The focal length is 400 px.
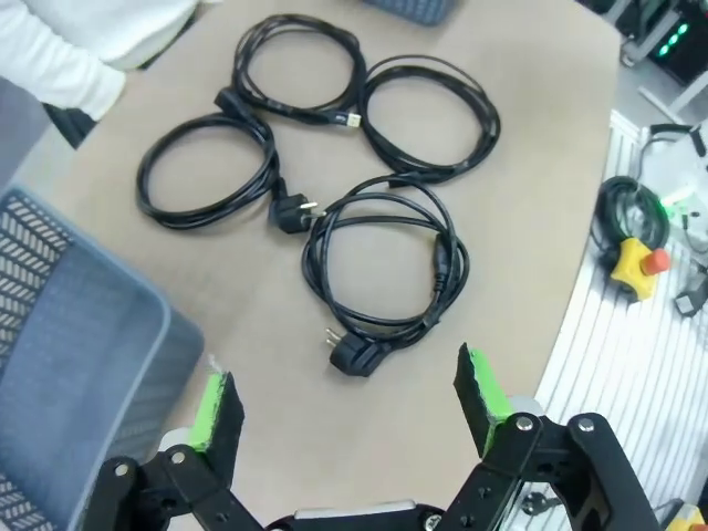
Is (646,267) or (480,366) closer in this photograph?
(480,366)

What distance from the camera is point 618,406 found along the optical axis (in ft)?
1.705

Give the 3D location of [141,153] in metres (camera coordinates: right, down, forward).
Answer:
(-0.249, -0.137, 0.406)

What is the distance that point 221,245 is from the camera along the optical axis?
386mm

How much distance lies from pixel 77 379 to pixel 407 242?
370 millimetres

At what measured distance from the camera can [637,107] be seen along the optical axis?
152.3 cm

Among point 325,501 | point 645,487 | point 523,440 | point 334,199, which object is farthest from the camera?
point 645,487

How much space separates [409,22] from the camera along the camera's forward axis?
498 mm

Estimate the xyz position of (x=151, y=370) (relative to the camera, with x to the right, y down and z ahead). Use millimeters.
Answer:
(-136, 66, 238)

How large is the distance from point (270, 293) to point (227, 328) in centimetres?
5.3

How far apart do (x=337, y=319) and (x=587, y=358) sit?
419 millimetres

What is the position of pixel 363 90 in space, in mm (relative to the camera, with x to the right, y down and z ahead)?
(9, -211, 436)

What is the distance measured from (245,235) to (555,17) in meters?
0.651

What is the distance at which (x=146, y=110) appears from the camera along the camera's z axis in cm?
42.3

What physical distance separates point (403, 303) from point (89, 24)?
1.650 ft

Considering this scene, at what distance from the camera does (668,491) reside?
48.1 cm

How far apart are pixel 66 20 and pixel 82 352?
39.4 cm

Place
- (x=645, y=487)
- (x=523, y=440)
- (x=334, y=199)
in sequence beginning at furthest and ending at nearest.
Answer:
(x=645, y=487) > (x=334, y=199) > (x=523, y=440)

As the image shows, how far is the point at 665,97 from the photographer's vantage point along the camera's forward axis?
5.211 ft

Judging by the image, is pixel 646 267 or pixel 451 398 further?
pixel 646 267

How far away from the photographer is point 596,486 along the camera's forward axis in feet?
0.232

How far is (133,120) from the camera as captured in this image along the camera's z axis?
1.369ft

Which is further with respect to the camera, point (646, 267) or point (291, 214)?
point (646, 267)
